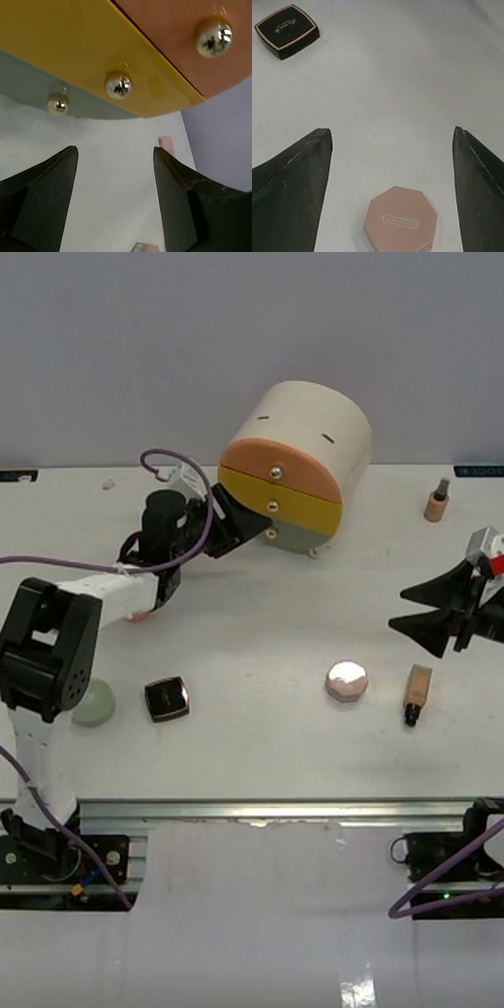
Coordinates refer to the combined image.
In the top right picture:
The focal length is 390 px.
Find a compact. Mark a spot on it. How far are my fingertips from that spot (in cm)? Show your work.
Where the fingertips would meet: pixel (391, 139), depth ≈ 14.9 cm
Compact: pixel (287, 32), depth ≈ 49.6 cm
Ahead = object depth − fingertip depth = 49.6 − 14.9 = 34.7 cm
Right of the fingertips ≈ -14.8 cm
Down from the fingertips ≈ -9.8 cm
Straight-line distance = √(ahead² + right² + down²) = √(34.7² + (-14.8)² + (-9.8)²) = 39.0 cm
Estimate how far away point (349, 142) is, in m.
0.43
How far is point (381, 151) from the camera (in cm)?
42.2
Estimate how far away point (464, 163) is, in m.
0.12
